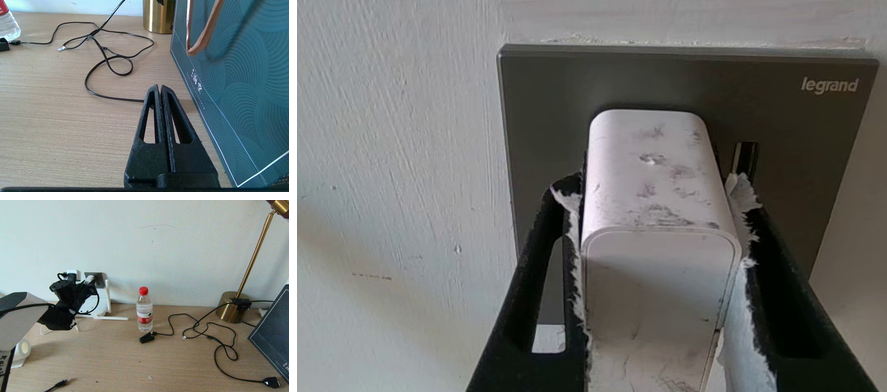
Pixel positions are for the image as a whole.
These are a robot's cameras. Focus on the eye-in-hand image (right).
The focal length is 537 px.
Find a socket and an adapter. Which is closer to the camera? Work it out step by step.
Socket: pixel (814, 162), depth ≈ 14.6 cm
Adapter: pixel (654, 243), depth ≈ 9.9 cm
Comparison: 9.9 < 14.6
Closer: adapter
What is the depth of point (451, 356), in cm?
20.4
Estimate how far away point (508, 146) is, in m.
0.146
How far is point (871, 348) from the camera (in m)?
0.198
